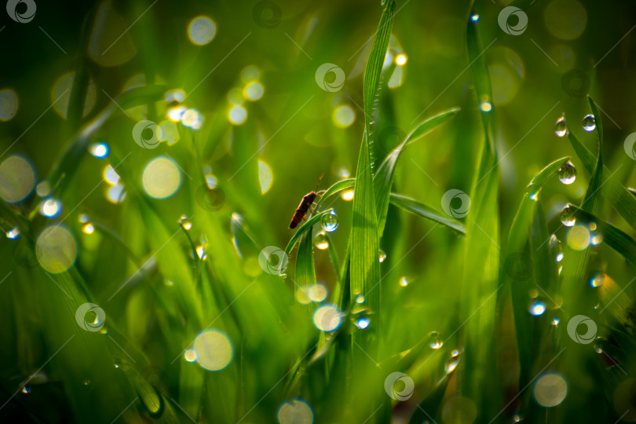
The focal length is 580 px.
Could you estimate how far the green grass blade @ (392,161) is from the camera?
0.102 meters or so.
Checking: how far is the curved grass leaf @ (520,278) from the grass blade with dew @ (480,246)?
0.008 meters or so.
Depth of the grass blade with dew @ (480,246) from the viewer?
Looks like 0.100 meters.
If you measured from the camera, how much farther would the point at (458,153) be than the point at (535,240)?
by 0.036 meters
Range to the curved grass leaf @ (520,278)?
It's 0.097 meters away.
